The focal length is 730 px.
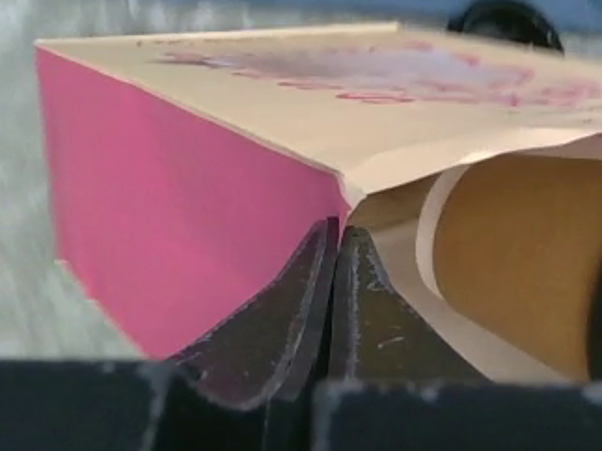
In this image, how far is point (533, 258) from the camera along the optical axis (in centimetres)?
22.8

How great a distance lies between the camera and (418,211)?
0.282m

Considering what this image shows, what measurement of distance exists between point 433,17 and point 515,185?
286 mm

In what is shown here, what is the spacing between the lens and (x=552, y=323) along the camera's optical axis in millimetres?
223

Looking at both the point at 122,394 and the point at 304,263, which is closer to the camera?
the point at 122,394

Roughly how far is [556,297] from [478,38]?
310 millimetres

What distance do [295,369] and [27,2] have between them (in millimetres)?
395

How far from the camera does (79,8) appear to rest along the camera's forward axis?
1.390 feet

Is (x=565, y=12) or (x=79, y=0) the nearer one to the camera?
(x=79, y=0)

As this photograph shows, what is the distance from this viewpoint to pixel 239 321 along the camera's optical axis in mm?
97

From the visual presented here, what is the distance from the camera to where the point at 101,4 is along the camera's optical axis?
429 millimetres

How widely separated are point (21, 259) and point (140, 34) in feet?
0.473

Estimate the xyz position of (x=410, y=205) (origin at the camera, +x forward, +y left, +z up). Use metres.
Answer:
(0.287, -0.044, 0.008)

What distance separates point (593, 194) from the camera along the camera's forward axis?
0.713ft

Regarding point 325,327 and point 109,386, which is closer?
point 109,386

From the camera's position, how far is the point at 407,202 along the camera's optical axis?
0.947 feet

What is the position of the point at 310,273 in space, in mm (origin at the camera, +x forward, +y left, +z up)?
(116, -2, -7)
